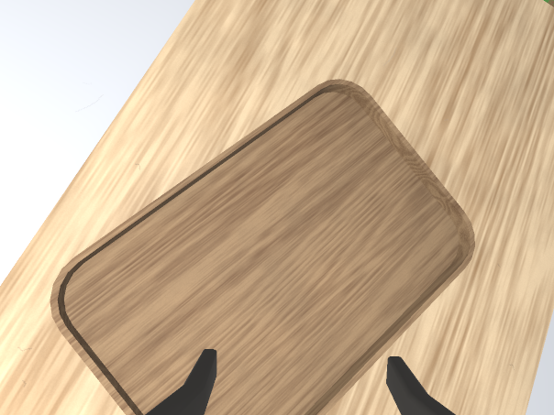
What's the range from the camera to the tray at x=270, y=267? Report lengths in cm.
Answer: Approx. 27.0 cm
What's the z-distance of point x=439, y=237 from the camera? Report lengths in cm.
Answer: Approx. 30.4 cm
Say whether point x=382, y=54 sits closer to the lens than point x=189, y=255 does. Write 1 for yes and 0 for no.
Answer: 0
